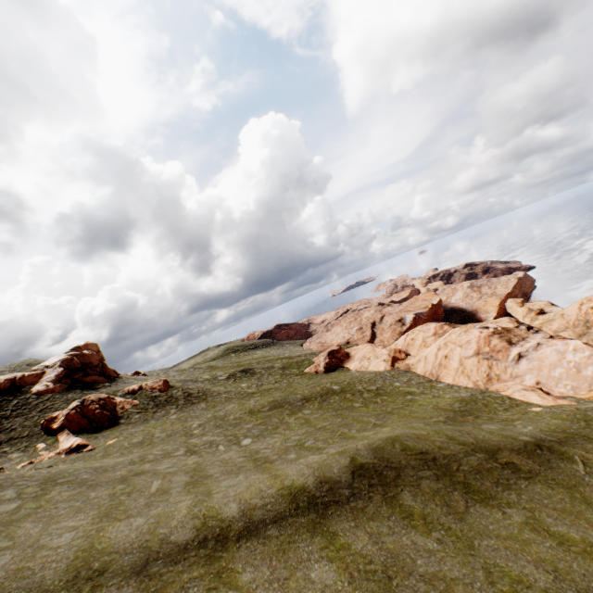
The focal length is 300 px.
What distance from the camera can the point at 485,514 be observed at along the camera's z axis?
415 inches

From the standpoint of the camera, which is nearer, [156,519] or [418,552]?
[418,552]

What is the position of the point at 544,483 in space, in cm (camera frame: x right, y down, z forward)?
(1038, 782, 1242)

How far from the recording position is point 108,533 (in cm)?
960

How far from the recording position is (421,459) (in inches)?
541

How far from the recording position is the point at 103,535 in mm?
9523

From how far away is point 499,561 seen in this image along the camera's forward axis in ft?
27.3

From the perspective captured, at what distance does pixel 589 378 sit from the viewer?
80.4ft

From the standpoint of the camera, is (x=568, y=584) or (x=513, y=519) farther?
(x=513, y=519)

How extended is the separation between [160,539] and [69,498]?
6.92 m

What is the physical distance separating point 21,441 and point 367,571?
34.2 m

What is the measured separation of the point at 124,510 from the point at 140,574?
421 centimetres

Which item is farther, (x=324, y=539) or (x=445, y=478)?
(x=445, y=478)

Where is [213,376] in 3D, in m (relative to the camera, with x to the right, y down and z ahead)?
(-13.40, 12.95, 47.91)

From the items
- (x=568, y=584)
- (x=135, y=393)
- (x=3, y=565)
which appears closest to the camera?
(x=568, y=584)

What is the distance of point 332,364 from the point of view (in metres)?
52.1

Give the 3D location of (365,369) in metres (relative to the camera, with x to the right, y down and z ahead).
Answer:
(10.76, 11.34, 46.22)

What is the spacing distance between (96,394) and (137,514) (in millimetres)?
27882

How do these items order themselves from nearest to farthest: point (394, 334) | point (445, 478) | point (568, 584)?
1. point (568, 584)
2. point (445, 478)
3. point (394, 334)

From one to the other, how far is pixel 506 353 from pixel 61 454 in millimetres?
42203

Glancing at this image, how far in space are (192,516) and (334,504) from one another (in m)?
5.01

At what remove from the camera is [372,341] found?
68562 millimetres

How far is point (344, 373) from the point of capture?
4578cm
